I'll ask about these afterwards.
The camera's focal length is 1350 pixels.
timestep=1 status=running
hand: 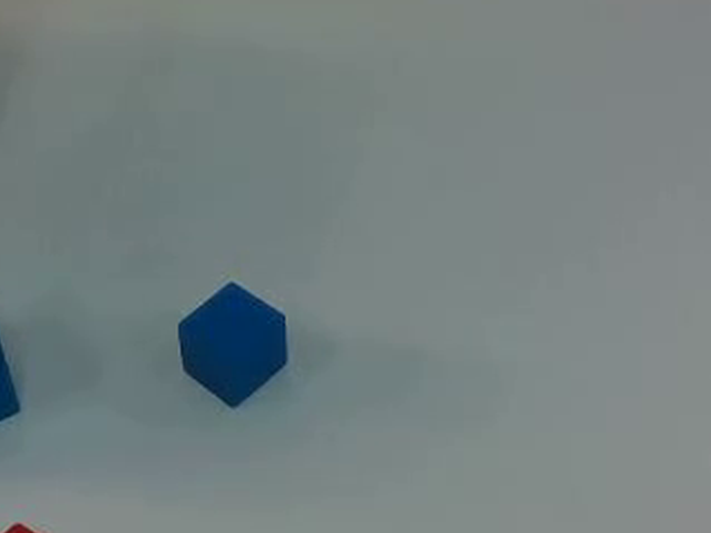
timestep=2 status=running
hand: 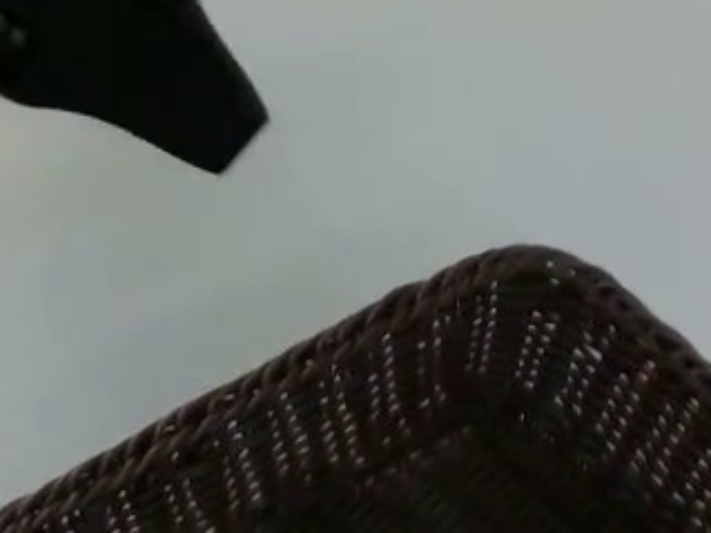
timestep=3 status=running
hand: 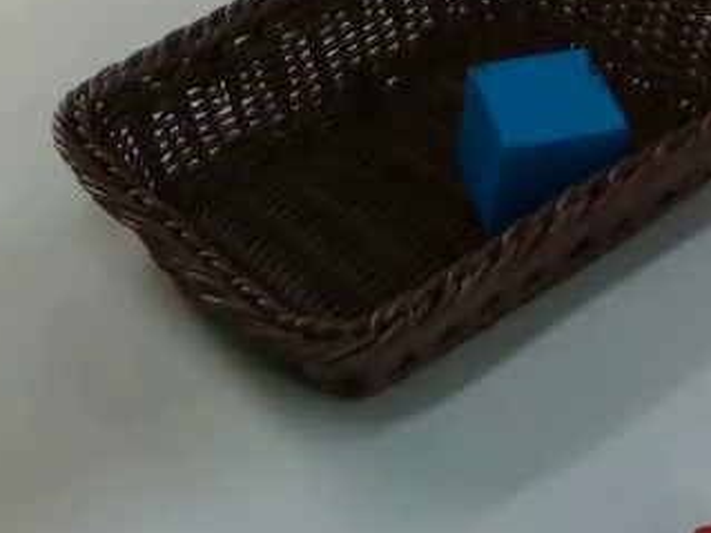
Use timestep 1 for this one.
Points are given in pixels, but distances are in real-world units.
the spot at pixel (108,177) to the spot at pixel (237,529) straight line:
20.0 cm
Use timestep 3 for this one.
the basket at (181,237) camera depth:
49.4 cm
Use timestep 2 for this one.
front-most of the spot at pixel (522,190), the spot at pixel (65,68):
the spot at pixel (65,68)
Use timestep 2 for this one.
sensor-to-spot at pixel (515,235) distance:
66.0 cm
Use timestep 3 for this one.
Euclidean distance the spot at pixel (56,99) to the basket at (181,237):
20.5 cm
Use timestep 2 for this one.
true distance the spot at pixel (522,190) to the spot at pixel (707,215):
8.7 cm
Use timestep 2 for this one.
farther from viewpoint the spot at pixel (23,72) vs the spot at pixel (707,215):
the spot at pixel (707,215)
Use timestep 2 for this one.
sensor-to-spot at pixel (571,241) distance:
66.0 cm
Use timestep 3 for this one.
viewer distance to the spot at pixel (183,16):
72.0 cm
